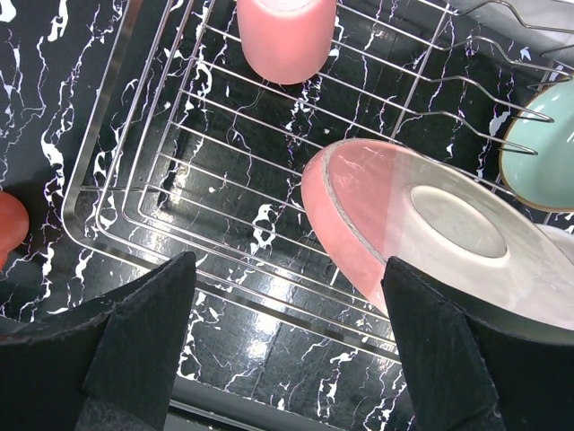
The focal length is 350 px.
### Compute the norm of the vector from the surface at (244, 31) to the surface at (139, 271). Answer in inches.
9.6 in

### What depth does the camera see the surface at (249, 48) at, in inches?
10.6 in

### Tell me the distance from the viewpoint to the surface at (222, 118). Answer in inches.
13.3 in

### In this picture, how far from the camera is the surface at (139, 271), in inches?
13.9 in

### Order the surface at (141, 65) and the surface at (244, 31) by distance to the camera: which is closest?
the surface at (244, 31)

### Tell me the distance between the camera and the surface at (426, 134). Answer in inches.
13.5 in

